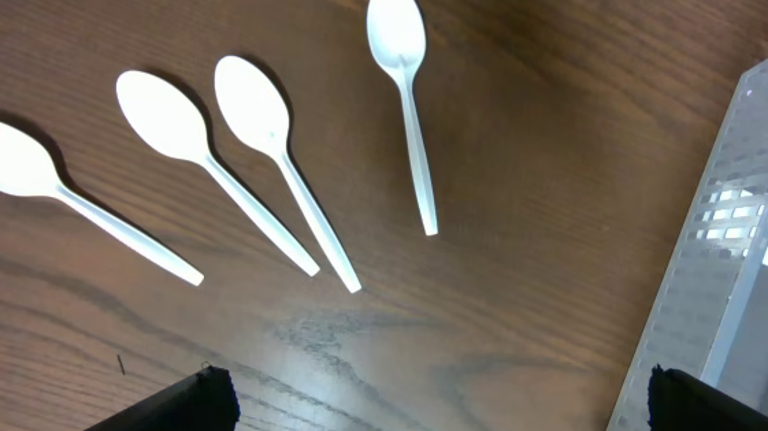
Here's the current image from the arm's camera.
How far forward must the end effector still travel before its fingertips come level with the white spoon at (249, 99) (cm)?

Roughly 22.2 centimetres

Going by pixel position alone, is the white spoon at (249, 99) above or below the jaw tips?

Above

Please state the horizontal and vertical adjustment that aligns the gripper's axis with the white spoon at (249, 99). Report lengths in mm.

120 millimetres to the left and 26 millimetres up

